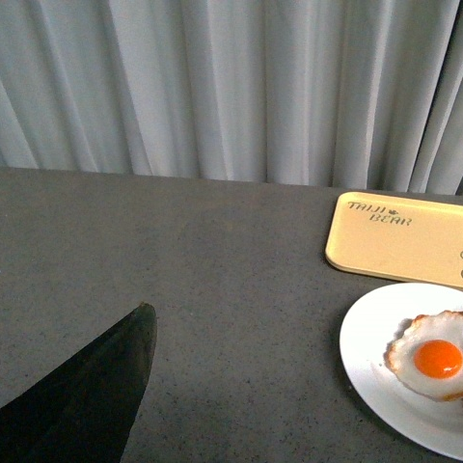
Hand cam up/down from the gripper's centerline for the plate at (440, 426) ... Down.
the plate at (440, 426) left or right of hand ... Right.
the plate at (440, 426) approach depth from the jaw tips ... 4.8 in.
